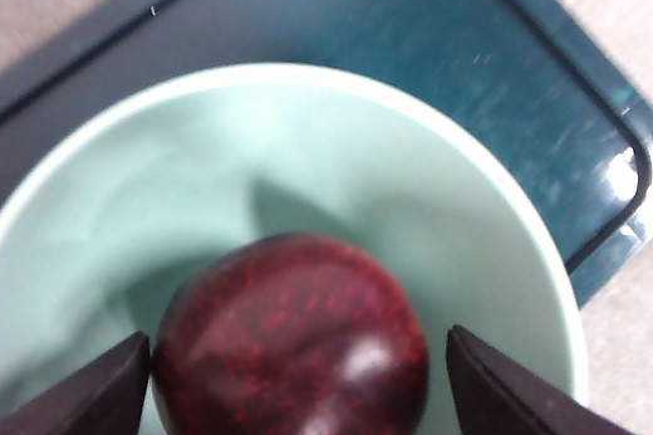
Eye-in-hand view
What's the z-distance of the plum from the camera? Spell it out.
Nine centimetres.
